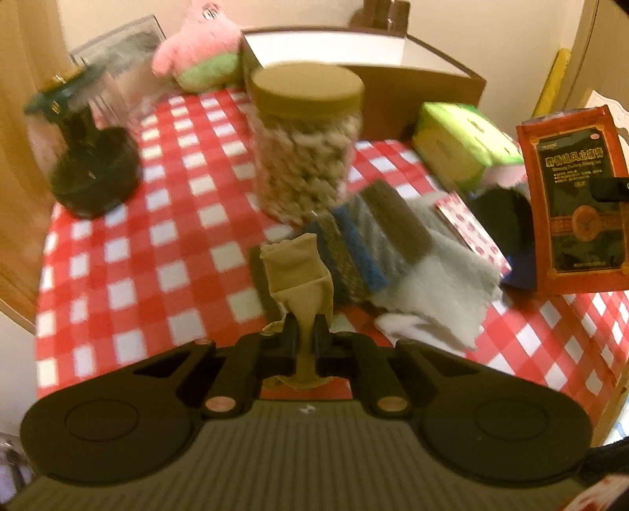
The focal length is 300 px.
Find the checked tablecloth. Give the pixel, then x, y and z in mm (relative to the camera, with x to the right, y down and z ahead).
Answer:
(138,256), at (-170, 7, 261)

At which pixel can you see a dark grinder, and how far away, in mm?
[91,157], 226 mm

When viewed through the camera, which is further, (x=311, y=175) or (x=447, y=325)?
(x=311, y=175)

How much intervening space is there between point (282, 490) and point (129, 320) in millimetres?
242

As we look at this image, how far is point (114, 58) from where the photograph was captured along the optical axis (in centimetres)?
32.2

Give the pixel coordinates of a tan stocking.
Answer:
(299, 275)

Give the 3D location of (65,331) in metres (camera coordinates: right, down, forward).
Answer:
(-0.232, 0.079, 0.202)

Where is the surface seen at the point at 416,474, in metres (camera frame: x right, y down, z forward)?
(0.019, 0.038, 0.037)

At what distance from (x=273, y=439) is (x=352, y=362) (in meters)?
0.044

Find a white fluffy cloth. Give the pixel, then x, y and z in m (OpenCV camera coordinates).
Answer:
(444, 291), at (0.106, 0.033, 0.209)

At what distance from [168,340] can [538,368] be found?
341 mm

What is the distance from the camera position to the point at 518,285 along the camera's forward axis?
0.237 meters

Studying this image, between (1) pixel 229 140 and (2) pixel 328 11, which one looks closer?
(1) pixel 229 140

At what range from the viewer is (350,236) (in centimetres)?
23.1

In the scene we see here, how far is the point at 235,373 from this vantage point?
2.81 inches

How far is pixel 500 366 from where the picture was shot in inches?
8.12

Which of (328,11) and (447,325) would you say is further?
(328,11)

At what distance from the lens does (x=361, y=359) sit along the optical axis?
81 mm

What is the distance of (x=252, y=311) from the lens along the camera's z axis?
0.238 metres

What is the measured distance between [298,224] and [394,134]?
218mm

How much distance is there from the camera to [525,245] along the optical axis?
22.3 cm
